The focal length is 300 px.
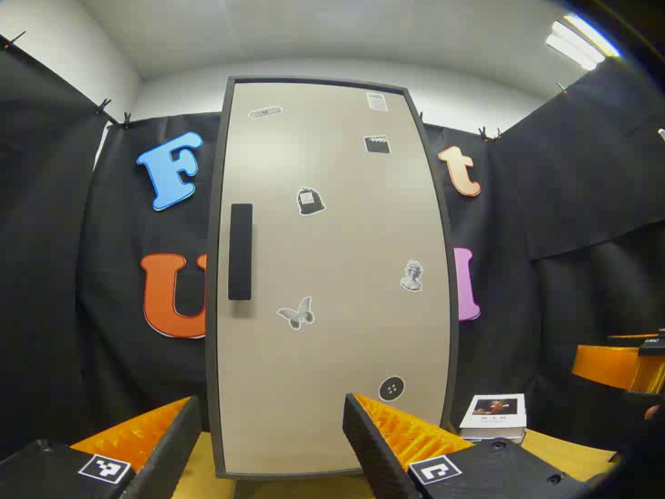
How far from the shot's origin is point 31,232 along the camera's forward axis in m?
0.50

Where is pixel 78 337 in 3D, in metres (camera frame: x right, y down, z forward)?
(-0.792, 0.312, 0.624)

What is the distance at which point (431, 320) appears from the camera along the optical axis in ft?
1.35

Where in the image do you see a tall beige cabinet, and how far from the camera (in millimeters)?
[329, 285], 393 millimeters

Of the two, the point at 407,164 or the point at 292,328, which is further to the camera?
the point at 407,164

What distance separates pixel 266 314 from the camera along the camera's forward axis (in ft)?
1.20

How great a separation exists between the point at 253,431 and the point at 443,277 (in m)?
0.38

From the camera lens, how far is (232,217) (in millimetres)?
377

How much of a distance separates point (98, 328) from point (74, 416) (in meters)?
0.38

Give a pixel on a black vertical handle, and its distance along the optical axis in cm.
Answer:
(240, 252), 36.7 cm

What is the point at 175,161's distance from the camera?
893 mm

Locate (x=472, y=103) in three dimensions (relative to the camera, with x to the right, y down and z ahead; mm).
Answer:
(968, -1088, 1552)

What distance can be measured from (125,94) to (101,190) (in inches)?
44.90

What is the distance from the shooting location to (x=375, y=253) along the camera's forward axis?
416mm

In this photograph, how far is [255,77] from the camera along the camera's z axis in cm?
47.8

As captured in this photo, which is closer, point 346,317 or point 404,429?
point 404,429

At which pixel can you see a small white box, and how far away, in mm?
[493, 418], 488 mm

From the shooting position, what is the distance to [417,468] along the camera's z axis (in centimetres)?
6.4

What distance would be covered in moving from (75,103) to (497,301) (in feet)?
5.57
